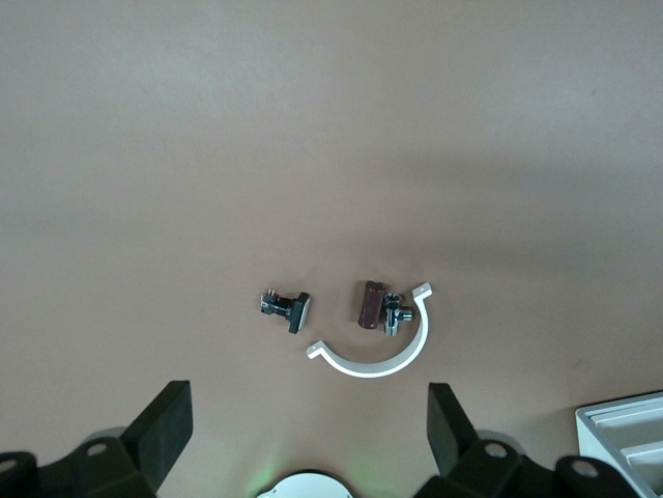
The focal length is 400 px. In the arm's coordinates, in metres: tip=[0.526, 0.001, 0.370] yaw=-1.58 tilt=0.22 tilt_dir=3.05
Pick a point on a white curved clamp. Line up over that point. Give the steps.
White curved clamp: pixel (367, 370)
Spot straight below the gripper: (331, 213)
Offset right in the picture ≈ 0.047 m
Offset up in the picture ≈ -0.233 m
Picture right, in the arm's axes = (cos(yaw), sin(yaw)) = (cos(-1.58), sin(-1.58)) = (-0.009, -1.000)
Picture up, in the arm's axes = (-sin(yaw), cos(yaw)) = (1.000, -0.009)
Move = offset right × picture right + offset up × picture up = 0.047 × (-0.009, -1.000) + (-0.233) × (1.000, -0.009) = (-0.233, -0.045) m
Target = tip + move = (0.526, 0.001) + (-0.233, -0.045) = (0.293, -0.044) m
Distance to move = √((-0.233)² + (-0.045)²) = 0.237 m
Already lined up (within 0.02 m)? 0.237 ≥ 0.02, so no
